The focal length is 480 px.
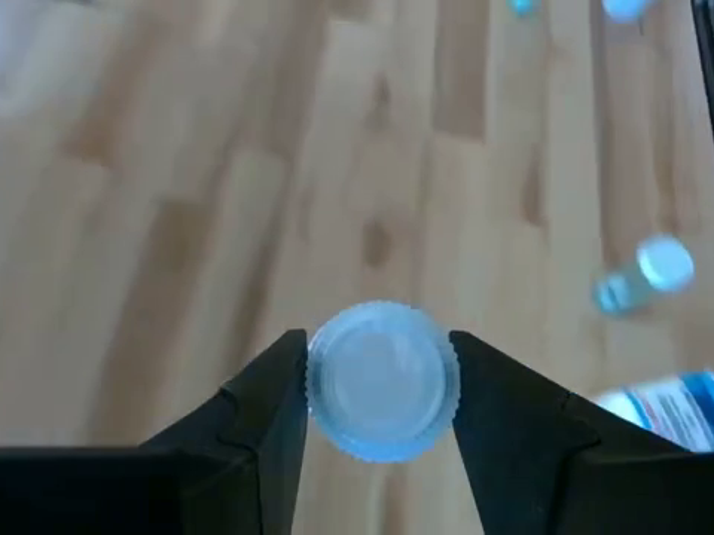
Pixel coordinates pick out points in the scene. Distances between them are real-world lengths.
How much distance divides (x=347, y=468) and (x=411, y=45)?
1.072 ft

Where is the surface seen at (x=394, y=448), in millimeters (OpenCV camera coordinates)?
(7, 34, 92)

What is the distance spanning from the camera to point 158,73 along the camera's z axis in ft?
1.203

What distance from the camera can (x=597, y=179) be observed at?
1.183 ft

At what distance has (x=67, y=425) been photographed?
0.880 feet

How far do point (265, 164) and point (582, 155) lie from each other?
23.7 centimetres

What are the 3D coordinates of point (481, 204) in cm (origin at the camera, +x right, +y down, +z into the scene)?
(8.8, -4.5, 34.5)

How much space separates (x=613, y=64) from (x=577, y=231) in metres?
0.167

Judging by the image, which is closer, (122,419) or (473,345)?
(473,345)

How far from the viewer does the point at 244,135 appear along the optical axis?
351mm

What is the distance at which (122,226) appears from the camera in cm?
31.7

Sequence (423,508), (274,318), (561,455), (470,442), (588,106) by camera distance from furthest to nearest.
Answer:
(588,106)
(274,318)
(423,508)
(470,442)
(561,455)

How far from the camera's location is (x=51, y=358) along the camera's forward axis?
0.923 ft

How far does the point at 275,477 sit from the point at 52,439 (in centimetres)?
26.2

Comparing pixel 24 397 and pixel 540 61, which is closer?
pixel 24 397

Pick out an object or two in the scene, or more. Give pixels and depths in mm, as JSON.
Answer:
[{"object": "white bottle", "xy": [381, 400], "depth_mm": 91}]

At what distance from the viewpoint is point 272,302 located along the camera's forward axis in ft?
1.003

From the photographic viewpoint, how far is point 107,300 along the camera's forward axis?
29.7 cm
